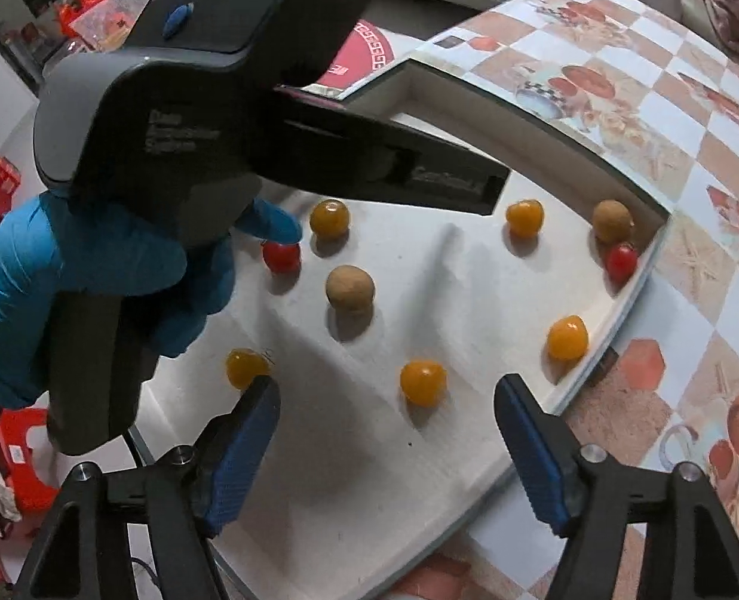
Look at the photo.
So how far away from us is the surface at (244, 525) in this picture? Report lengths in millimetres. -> 164 millimetres.
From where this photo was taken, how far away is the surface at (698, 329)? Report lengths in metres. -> 0.158 metres.
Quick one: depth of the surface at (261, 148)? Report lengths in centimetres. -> 7.1 centimetres.
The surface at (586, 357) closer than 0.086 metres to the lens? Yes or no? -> No.
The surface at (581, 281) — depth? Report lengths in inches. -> 7.1 inches.
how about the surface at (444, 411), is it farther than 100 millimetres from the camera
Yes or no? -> Yes.
